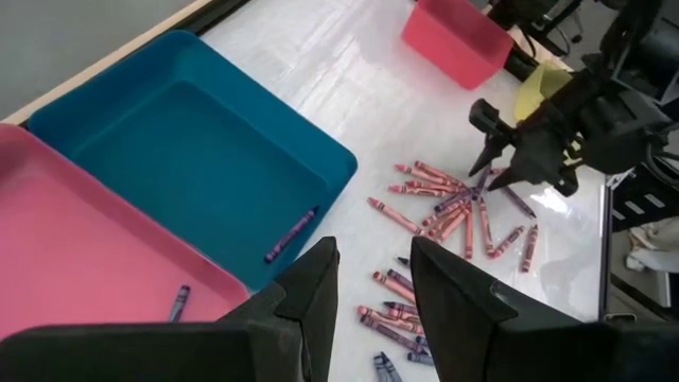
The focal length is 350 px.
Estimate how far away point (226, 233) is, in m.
0.374
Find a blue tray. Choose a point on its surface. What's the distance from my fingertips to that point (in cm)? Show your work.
Where the fingertips would meet: pixel (373, 256), depth: about 11.0 cm
Blue tray: pixel (171, 126), depth: about 39.9 cm
Ahead = object depth - fingertip depth = 39.9 - 11.0 = 28.9 cm
Right of the fingertips: about -20.9 cm
Down from the fingertips: about -10.0 cm
Distance = sqrt(ahead^2 + right^2 + down^2) = sqrt(28.9^2 + (-20.9)^2 + (-10.0)^2) = 37.0 cm
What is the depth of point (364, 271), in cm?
42.1
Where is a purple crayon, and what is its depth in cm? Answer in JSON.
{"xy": [298, 227], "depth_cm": 40.7}
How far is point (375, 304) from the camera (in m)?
0.407
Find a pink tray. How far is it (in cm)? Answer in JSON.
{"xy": [98, 266], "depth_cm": 31.3}
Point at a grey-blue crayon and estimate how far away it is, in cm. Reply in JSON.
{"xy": [183, 296], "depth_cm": 32.8}
